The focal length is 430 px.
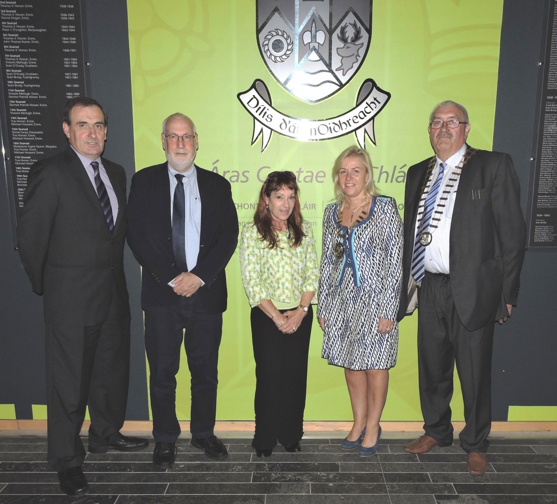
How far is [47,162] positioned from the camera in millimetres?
2496

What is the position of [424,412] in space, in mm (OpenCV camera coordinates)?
(973, 1071, 2889)

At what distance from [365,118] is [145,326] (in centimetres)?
201

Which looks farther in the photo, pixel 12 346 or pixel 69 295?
pixel 12 346

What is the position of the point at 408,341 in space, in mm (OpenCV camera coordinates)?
(934, 642, 3119)

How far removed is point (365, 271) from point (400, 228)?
33cm

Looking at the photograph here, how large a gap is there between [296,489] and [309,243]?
1.45m

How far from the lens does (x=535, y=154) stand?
9.57ft

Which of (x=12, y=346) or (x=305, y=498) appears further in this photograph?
(x=12, y=346)

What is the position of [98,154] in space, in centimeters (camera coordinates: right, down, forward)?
(-109, -59, 261)

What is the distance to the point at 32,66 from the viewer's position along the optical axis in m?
2.86

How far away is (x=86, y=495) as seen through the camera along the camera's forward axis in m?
2.50

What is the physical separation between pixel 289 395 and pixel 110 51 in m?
2.53

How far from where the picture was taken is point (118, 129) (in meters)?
2.94

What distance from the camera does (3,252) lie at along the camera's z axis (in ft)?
10.0

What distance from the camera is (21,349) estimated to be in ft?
10.3

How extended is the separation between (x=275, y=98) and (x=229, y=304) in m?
1.46

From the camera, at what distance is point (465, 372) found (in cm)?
267

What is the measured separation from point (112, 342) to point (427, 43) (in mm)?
2820

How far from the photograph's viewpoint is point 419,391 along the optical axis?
9.78 feet
